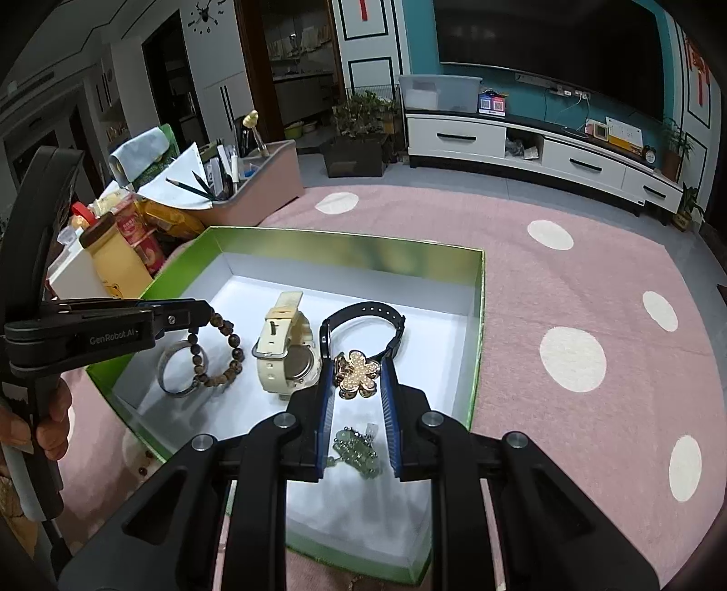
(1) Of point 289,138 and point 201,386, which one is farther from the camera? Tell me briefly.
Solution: point 289,138
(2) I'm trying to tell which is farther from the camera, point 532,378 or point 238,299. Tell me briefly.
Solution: Point 238,299 is the more distant one.
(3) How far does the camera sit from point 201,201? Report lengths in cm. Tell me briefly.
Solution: Roughly 36.1 cm from the viewpoint.
